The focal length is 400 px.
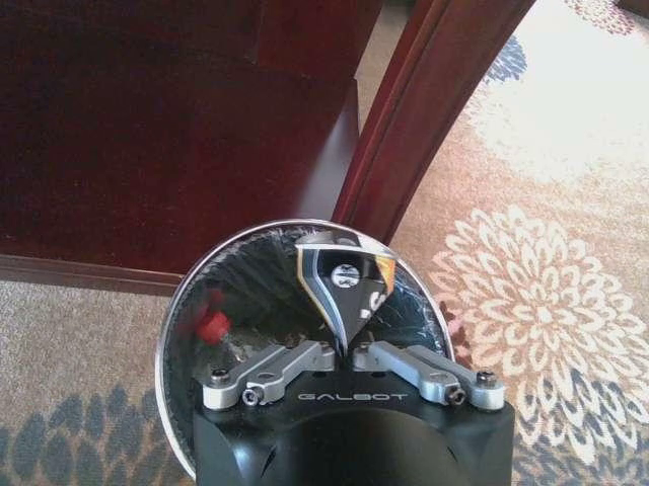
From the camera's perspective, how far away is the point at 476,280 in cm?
69.6

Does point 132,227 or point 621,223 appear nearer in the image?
point 132,227

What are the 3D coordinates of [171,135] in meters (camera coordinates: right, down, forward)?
(-0.221, -0.164, 0.589)

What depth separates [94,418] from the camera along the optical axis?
0.46 m

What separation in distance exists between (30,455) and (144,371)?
0.441 ft

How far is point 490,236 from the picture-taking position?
75.9 cm

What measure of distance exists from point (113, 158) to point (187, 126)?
0.389 ft

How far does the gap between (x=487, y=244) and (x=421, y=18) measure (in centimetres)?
53.9

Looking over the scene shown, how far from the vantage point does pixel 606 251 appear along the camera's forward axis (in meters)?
0.82

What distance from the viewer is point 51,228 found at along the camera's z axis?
484mm

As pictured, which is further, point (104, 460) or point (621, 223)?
point (621, 223)

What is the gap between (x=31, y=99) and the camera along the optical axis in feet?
1.82

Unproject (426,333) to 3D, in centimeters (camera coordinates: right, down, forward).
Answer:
(9.2, 7.6, 34.1)

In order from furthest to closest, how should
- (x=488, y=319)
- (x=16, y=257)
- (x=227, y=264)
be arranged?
(x=488, y=319), (x=16, y=257), (x=227, y=264)

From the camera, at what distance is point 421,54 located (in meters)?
0.31

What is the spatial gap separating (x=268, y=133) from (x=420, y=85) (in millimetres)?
358

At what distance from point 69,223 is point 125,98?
0.724 ft

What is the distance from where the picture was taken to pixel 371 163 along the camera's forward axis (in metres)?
0.38

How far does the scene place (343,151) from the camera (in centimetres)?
66.6

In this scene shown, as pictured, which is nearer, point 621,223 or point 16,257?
point 16,257

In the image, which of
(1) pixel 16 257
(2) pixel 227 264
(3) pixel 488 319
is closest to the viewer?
(2) pixel 227 264

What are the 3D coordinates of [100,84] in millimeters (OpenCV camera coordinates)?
(-331, -243, 594)

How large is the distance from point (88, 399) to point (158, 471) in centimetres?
11.8
